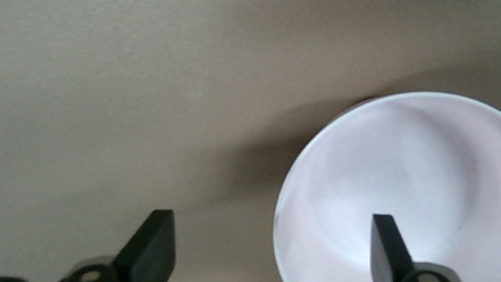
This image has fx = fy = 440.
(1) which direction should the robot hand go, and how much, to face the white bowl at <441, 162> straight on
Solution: 80 mm right, 18 mm up
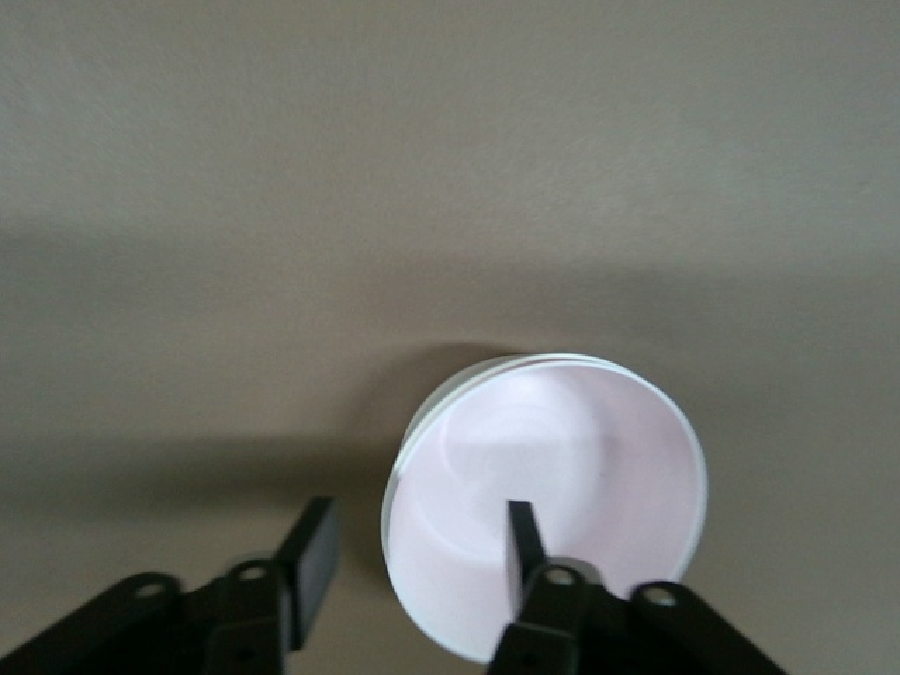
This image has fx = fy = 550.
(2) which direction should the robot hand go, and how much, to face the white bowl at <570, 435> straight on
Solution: 56 mm right, 21 mm up
